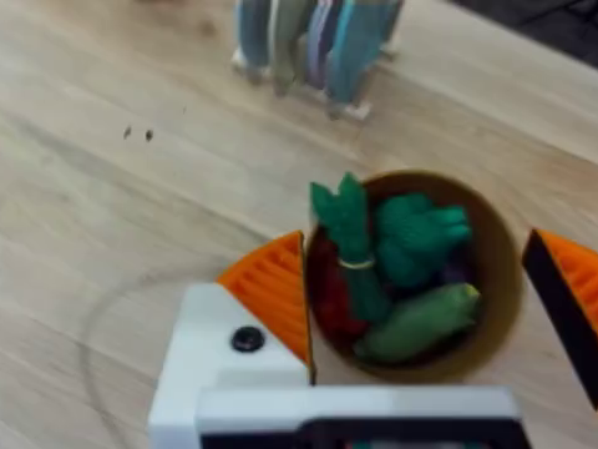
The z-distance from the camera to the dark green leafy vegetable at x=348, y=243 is 27.1 cm.
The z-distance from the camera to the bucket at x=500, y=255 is 29.4 cm.
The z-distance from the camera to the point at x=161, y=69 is 41.1 cm.
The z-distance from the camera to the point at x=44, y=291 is 37.0 cm.
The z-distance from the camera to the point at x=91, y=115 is 40.1 cm.
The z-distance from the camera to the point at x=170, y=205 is 38.6 cm.
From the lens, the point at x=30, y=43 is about 41.3 cm away.
